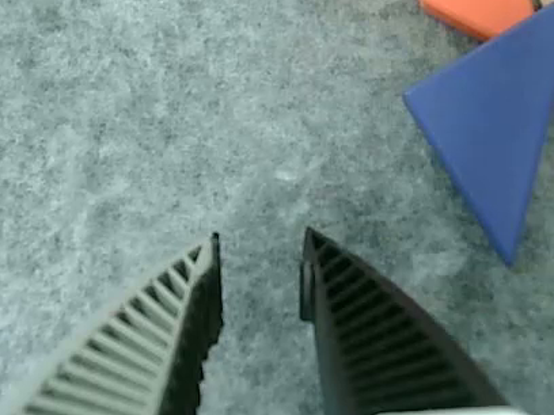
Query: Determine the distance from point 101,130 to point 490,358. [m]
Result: Best guess: 0.111 metres.
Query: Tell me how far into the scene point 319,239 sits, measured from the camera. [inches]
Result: The depth is 5.0 inches.
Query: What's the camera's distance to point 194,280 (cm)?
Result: 11.3 centimetres, roughly.
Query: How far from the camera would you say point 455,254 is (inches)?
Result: It's roughly 5.9 inches from the lens.
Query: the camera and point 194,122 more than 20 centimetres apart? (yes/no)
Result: No.
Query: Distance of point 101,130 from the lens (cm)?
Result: 16.0 centimetres.
